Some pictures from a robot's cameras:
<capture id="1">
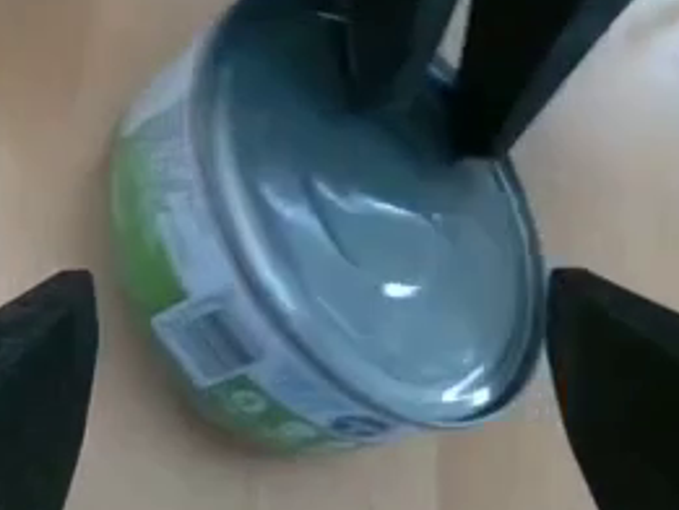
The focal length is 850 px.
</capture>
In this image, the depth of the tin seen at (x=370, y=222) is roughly 15.1 cm.
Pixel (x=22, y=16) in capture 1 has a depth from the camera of 16.1 cm.
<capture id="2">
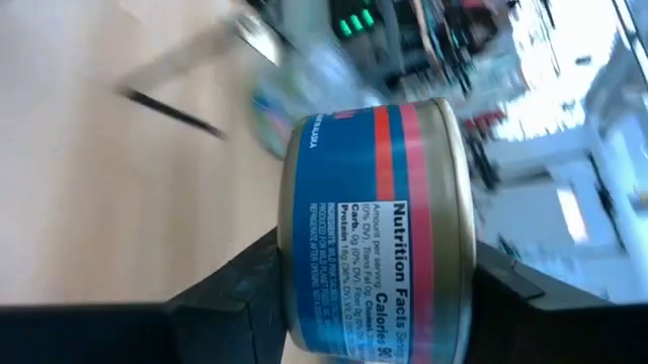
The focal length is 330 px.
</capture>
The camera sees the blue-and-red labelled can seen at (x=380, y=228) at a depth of 7.4 cm.
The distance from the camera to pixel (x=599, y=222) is 306.1 cm.
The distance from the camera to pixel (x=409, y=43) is 308.9 cm.
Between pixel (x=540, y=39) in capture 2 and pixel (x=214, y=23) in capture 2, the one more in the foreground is pixel (x=214, y=23) in capture 2.
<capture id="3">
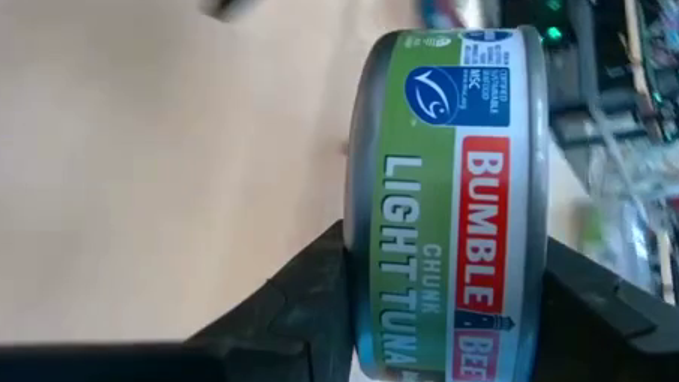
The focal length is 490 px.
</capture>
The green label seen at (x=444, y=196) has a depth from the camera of 7.8 cm.
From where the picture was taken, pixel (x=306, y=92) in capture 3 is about 34.9 cm away.
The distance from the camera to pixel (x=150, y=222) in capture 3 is 24.7 cm.
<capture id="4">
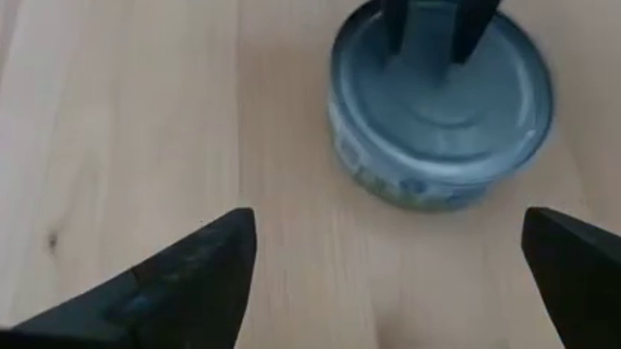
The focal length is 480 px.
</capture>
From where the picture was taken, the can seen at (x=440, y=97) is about 17.0 cm away.
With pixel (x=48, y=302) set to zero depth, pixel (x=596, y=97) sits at 4.4 cm.
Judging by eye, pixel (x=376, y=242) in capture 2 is 7.4 cm from the camera.
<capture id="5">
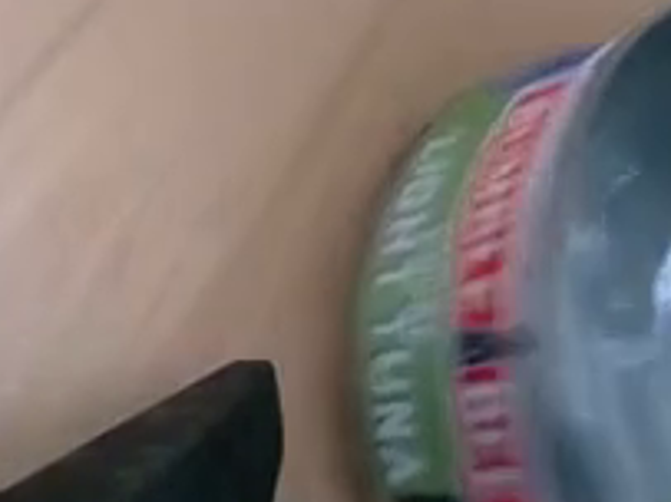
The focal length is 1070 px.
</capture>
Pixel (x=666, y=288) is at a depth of 12.0 cm.
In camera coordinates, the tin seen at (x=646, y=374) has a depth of 11.6 cm.
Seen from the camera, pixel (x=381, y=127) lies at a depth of 13.4 cm.
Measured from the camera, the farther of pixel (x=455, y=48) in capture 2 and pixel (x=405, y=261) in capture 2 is pixel (x=455, y=48) in capture 2.
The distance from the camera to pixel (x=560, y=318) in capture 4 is 9.2 cm.
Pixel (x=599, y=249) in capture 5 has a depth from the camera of 11.4 cm.
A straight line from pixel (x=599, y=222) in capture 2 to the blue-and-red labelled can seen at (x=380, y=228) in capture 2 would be 397.5 cm long.
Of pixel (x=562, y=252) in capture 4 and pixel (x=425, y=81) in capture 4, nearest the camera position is pixel (x=562, y=252) in capture 4.
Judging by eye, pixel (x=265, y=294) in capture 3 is 7.2 cm from the camera.
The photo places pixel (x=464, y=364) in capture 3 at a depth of 8.7 cm.
